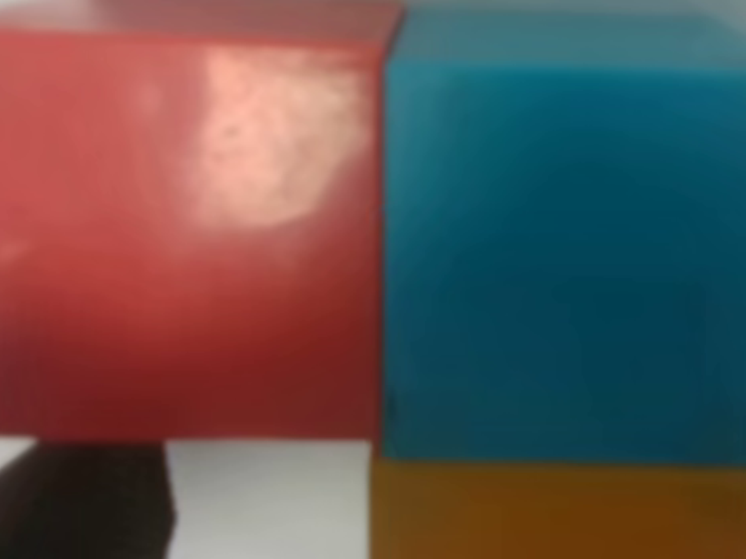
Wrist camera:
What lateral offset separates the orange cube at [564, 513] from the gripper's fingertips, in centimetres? I'd say 0.6 cm right.
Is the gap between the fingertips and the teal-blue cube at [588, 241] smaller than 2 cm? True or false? false
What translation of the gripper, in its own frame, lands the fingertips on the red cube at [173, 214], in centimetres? About 3.3 cm left, 3.5 cm up and 1.3 cm back.
